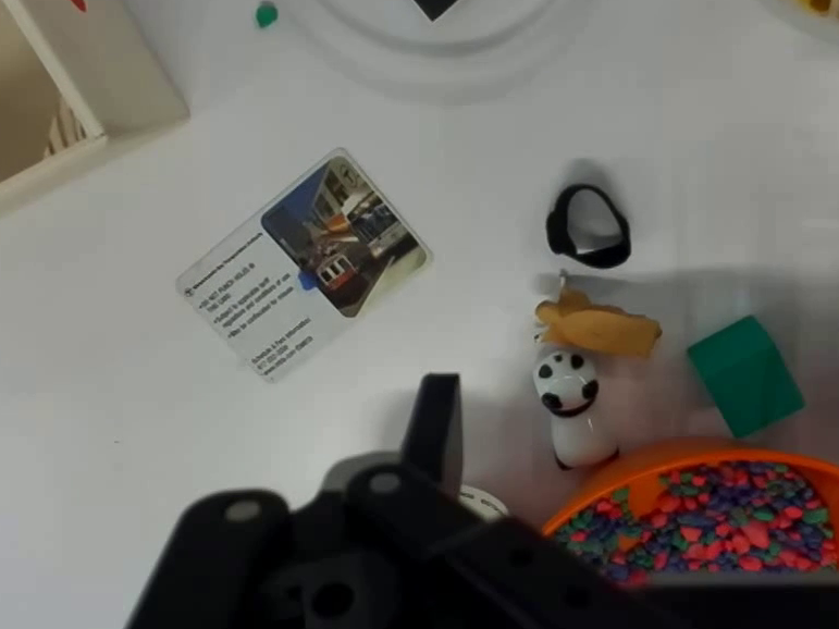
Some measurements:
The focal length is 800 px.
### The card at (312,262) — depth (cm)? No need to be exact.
Approximately 30 cm.

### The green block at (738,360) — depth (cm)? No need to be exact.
Approximately 29 cm.

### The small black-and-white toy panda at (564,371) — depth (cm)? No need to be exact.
Approximately 30 cm.

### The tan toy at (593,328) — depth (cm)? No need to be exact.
Approximately 30 cm.

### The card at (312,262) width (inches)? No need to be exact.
Approximately 2 in.

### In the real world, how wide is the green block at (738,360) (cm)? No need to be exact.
Approximately 3 cm.

